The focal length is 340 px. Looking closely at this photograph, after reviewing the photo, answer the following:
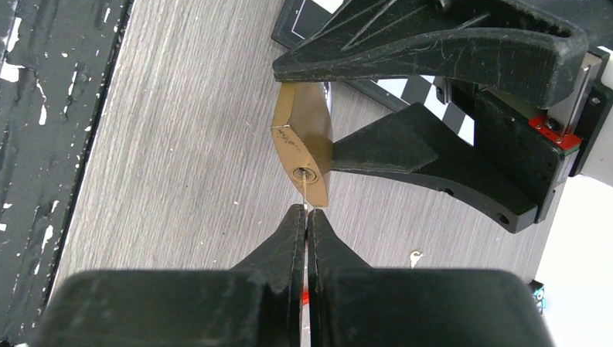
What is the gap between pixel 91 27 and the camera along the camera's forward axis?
0.847ft

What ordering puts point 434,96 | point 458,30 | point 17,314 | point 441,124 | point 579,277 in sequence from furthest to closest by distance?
point 579,277 > point 434,96 > point 17,314 > point 441,124 > point 458,30

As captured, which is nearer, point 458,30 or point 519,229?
point 458,30

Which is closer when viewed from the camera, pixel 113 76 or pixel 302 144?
pixel 302 144

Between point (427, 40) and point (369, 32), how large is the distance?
0.036m

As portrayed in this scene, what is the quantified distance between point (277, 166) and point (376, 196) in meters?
0.134

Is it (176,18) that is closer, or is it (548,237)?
(176,18)

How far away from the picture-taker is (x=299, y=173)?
0.562 ft

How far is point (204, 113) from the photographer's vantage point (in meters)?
0.304

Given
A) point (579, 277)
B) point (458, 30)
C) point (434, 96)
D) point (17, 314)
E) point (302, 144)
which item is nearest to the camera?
point (458, 30)

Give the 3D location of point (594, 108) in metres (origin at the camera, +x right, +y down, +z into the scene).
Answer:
(0.105, -0.024, 0.118)

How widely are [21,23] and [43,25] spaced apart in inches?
0.49

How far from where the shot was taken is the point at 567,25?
0.093 meters

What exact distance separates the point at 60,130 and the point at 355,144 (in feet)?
0.743

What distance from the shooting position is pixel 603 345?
51.0cm

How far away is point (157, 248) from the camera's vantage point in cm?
30.4

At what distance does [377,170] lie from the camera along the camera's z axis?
0.648 feet

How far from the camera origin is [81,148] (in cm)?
26.8

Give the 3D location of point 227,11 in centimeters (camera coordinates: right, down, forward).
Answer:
(-7.0, -14.5, 29.9)

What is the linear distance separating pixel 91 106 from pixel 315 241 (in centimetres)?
25.1

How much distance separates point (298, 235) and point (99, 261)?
0.256 m

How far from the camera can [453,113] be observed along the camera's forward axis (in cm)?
40.9

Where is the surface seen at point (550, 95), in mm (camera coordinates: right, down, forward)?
(75, -24, 100)
